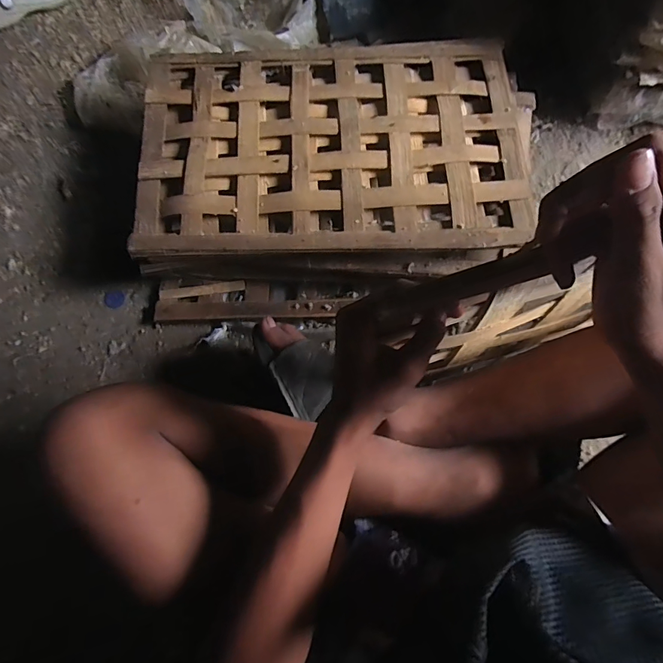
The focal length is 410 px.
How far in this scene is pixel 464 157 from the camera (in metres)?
0.558

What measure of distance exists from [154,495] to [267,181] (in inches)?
16.69

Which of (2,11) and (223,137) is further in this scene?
(2,11)

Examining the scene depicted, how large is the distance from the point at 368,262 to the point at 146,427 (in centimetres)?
34.3

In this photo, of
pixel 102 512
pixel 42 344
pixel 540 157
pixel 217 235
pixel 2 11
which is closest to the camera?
pixel 102 512

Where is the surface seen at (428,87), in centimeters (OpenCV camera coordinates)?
(14.2, -35.6, 59.3)

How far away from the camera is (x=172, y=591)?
32.4 centimetres

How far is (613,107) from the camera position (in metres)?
0.666

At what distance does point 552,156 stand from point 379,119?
307 mm

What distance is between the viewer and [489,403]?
43.9 cm

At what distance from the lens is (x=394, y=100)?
0.593 m

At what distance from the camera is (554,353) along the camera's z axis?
409 mm

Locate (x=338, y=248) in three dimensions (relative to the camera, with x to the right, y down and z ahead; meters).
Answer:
(0.010, -0.108, 0.528)

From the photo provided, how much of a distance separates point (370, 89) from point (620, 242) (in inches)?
20.18

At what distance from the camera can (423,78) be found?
0.612 metres

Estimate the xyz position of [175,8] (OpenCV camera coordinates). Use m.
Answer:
(-0.311, -0.646, 0.812)

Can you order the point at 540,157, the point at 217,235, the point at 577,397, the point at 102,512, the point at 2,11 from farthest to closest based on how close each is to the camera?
the point at 2,11
the point at 540,157
the point at 217,235
the point at 577,397
the point at 102,512

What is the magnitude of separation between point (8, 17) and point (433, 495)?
1.141 meters

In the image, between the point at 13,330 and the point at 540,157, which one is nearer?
the point at 13,330

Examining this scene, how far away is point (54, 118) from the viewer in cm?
72.9

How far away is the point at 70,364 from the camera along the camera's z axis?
589 mm

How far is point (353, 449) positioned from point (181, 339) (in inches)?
14.94
